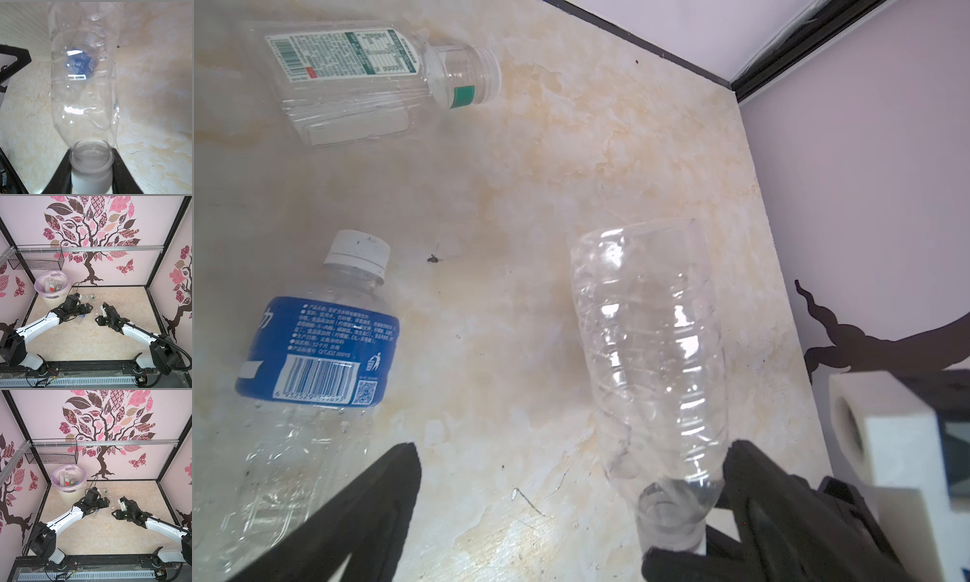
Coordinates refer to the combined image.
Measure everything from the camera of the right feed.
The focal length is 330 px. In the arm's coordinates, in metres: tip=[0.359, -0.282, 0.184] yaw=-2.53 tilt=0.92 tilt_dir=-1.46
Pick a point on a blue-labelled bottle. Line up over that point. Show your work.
Blue-labelled bottle: at (321, 353)
Where the gripper would land: (438, 418)
Offset right in the picture ≈ -0.071 m
Offset up in the picture ≈ 0.035 m
Picture right, in the arm's axes = (cos(yaw), sin(yaw)) = (cos(-2.53), sin(-2.53)) = (-0.819, -0.574)
Picture up, in the arm's axes = (-sin(yaw), cos(yaw)) = (0.574, -0.819)
Move = offset right * picture right + offset up * picture up = -0.071 * (-0.819, -0.574) + 0.035 * (0.574, -0.819) = (0.078, 0.012) m
Goal = tip + move = (0.359, -0.282) + (0.078, 0.012) = (0.437, -0.270) m
Length of the move = sqrt(0.078^2 + 0.012^2) = 0.079 m
Lined up before the move (within 0.02 m)? 0.079 >= 0.02, so no
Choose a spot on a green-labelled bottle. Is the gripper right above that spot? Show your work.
Green-labelled bottle: at (371, 65)
Where the gripper would land: (438, 418)
Offset right in the picture ≈ -0.075 m
Offset up in the picture ≈ 0.196 m
Picture right, in the arm's axes = (cos(yaw), sin(yaw)) = (cos(-2.53), sin(-2.53)) = (-0.819, -0.574)
Picture up, in the arm's axes = (-sin(yaw), cos(yaw)) = (0.574, -0.819)
Move = offset right * picture right + offset up * picture up = -0.075 * (-0.819, -0.574) + 0.196 * (0.574, -0.819) = (0.174, -0.117) m
Goal = tip + move = (0.359, -0.282) + (0.174, -0.117) = (0.533, -0.399) m
Length of the move = sqrt(0.174^2 + (-0.117)^2) = 0.210 m
Lined up (within 0.02 m)? 0.210 >= 0.02, so no
